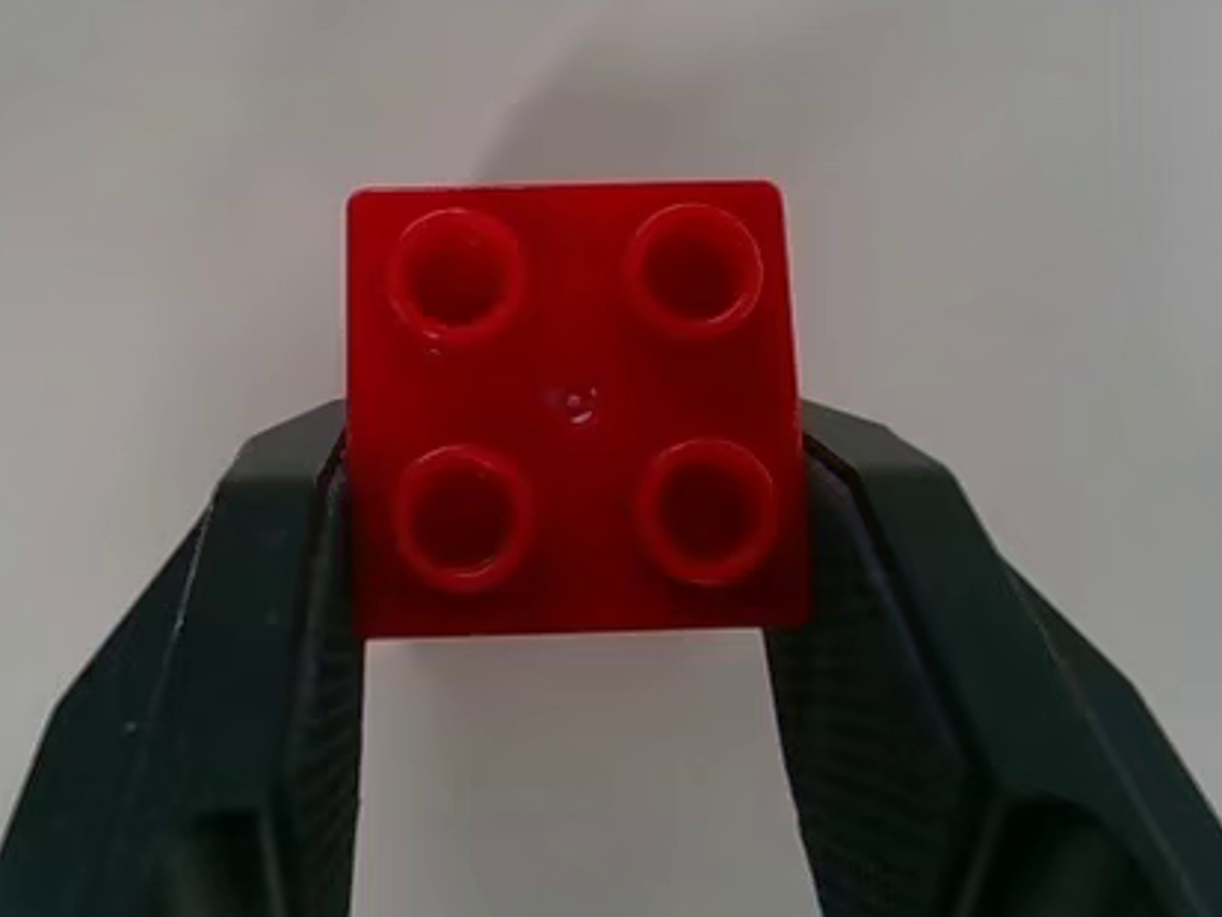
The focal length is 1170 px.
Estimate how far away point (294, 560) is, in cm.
6.9
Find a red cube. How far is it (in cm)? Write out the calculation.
Pixel: (572, 391)
Edges: (348, 414), (798, 401)
Apparent size = √((798 − 348)² + (414 − 401)²) = 450 px
Actual size ≈ 3.1 cm
Distance = focal length × actual size / apparent size = 1170 × 3.1 / 450 = 8.1 cm
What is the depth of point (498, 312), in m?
0.08
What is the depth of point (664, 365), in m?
0.08
